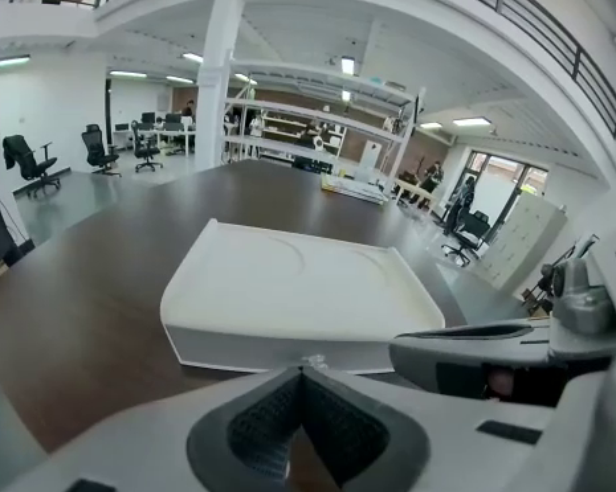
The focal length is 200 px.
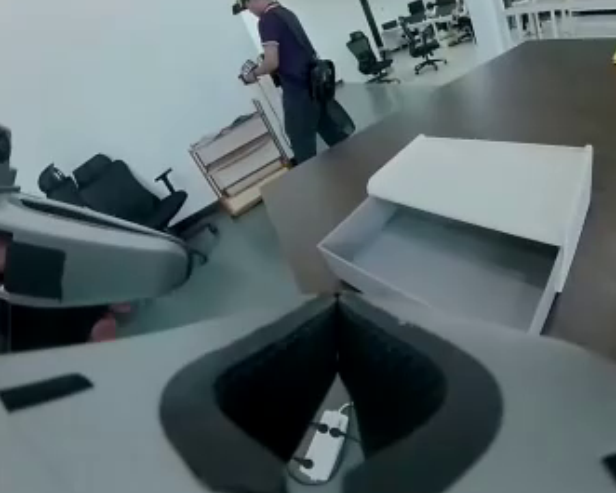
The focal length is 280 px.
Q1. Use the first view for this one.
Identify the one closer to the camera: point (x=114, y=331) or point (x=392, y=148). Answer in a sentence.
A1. Point (x=114, y=331) is the nearer one.

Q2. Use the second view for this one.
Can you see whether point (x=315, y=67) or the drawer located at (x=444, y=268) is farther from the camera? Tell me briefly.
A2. Farther: point (x=315, y=67)

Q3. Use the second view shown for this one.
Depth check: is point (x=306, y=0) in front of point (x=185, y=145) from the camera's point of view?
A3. no

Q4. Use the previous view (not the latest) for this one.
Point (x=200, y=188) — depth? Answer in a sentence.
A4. The depth is 55.4 centimetres.

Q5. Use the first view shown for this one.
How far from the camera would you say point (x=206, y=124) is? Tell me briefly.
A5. 201.8 centimetres or so.

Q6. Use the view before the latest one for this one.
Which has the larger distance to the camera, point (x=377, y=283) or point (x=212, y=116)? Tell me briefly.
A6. Probably point (x=212, y=116).

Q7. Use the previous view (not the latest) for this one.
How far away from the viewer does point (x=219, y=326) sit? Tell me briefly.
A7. Roughly 12.5 centimetres.

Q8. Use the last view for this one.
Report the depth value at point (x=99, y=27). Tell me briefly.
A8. About 164.6 centimetres from the camera.

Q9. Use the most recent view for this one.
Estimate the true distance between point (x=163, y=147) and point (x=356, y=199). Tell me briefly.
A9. Just about 246.3 centimetres.

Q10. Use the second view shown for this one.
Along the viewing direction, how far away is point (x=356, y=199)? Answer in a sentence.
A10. That's 52.0 centimetres.

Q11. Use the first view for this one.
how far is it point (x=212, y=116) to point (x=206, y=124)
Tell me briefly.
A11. roughly 13.6 centimetres

